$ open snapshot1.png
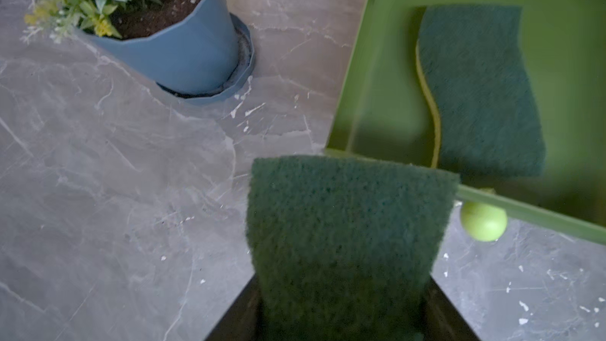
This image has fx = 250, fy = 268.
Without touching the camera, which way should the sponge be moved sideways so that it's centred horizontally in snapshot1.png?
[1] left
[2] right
1
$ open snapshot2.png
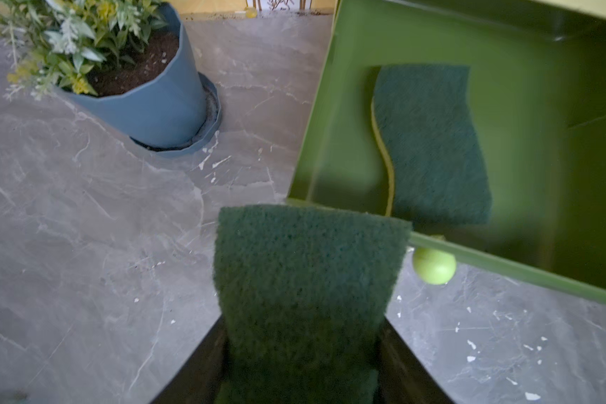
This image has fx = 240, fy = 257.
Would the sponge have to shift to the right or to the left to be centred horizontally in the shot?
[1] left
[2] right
1
